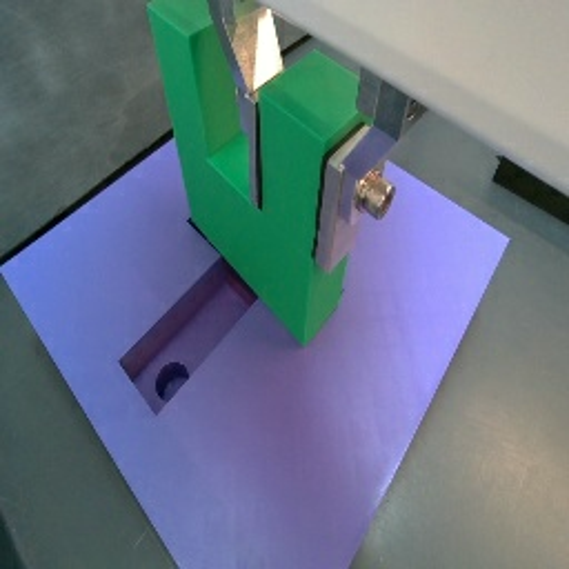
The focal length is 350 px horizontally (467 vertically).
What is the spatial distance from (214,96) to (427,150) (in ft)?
0.887

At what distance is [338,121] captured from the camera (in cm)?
11.5

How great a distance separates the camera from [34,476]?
0.207 metres

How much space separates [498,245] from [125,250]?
0.782 ft

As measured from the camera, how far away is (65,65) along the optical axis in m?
0.307

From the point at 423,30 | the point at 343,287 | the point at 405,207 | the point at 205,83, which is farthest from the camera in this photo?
the point at 405,207

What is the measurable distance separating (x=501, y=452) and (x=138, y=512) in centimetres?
21.9

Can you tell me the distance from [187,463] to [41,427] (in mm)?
126

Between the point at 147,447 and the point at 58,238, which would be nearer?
the point at 147,447

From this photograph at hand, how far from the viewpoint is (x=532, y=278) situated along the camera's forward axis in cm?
27.6

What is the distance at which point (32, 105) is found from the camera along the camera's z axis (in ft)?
0.962

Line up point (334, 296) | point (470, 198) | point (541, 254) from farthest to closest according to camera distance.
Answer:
point (470, 198) > point (541, 254) > point (334, 296)

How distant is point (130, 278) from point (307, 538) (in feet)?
0.482

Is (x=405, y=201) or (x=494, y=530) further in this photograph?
(x=405, y=201)

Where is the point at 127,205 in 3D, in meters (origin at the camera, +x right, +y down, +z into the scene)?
(-0.104, -0.042, 0.240)

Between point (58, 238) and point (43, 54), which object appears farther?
point (43, 54)

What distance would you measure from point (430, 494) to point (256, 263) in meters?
0.143

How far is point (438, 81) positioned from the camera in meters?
0.065

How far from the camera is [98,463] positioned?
0.211 meters

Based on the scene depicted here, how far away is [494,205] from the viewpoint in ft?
1.036

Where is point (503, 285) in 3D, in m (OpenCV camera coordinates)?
(0.179, -0.001, 0.274)

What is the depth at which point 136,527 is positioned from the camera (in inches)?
7.63

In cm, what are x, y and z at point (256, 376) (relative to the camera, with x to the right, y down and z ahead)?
(-1.1, 3.5, 18.0)
